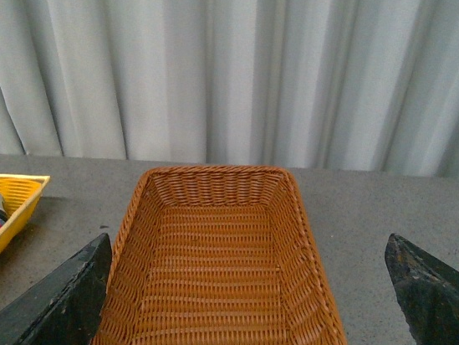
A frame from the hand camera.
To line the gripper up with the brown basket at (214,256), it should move 1 centimeter left and 26 centimeters down.
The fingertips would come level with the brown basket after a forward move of 26 centimeters.
